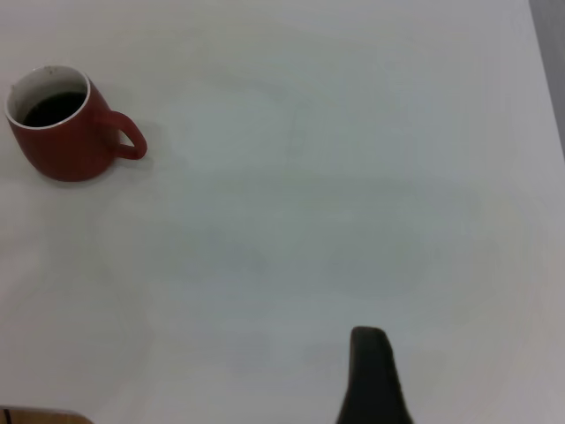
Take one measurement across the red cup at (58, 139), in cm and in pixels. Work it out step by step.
True size ≈ 10.1 cm
Opposite edges: (33, 165), (101, 97)
Apparent size = √((101 − 33)² + (165 − 97)²) = 96 px
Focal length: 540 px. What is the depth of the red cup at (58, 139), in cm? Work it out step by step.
Depth = focal length × true size ÷ apparent size = 540 × 10.1 ÷ 96 = 56.8 cm
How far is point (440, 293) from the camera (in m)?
0.512
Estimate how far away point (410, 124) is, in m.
0.612
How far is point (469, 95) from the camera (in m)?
0.633
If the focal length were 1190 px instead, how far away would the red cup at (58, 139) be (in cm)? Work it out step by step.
Depth = focal length × true size ÷ apparent size = 1190 × 10.1 ÷ 96 = 125.2 cm
